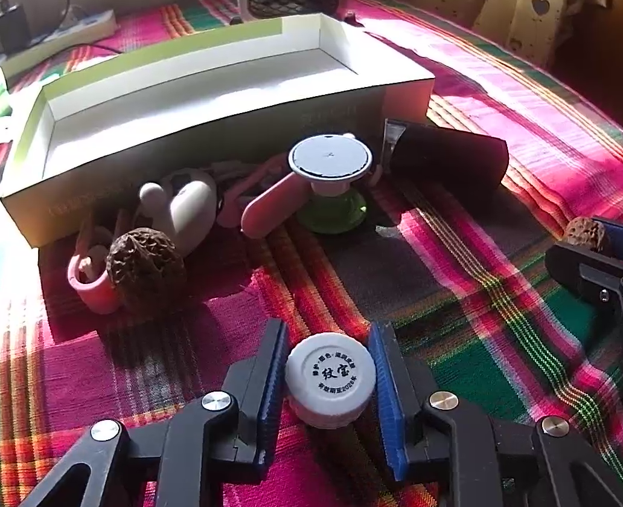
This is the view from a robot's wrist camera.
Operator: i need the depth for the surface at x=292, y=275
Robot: 149 millimeters from the camera.
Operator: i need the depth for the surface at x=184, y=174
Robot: 152 millimeters from the camera.
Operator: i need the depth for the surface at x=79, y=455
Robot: 57 millimeters from the camera.
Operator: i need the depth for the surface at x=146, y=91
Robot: 251 millimeters from the camera.
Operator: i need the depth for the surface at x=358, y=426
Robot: 110 millimeters from the camera.
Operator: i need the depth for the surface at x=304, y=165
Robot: 144 millimeters from the camera.
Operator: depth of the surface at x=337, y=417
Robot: The depth is 97 millimeters.
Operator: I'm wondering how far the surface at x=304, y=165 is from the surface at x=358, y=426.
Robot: It's about 98 millimeters.
